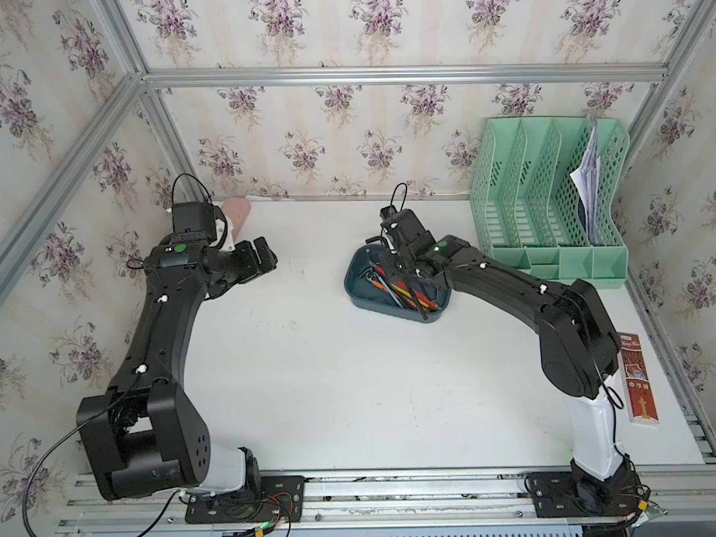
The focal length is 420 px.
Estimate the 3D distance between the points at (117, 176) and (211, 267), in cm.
48.1
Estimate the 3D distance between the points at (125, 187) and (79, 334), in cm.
32.5
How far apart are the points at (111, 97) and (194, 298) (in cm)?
58.5
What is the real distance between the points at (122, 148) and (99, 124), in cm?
10.9
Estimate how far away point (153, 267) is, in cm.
55.3
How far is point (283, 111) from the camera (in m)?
1.064
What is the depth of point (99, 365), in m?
0.842
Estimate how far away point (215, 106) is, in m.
1.044
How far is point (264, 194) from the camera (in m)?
1.263
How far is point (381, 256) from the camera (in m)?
0.845
